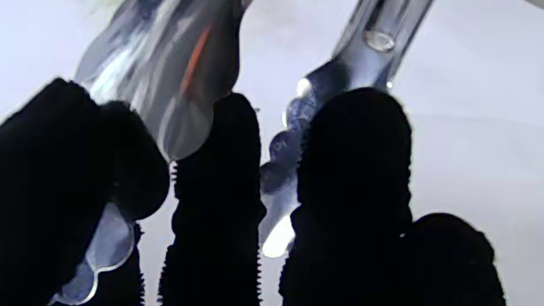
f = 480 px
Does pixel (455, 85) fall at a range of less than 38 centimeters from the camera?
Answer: No
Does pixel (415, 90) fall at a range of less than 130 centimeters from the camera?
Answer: Yes
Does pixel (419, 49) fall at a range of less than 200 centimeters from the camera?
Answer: Yes
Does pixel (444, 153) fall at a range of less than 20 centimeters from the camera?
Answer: No
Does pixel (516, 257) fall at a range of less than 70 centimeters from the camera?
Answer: Yes
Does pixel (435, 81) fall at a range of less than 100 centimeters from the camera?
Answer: Yes
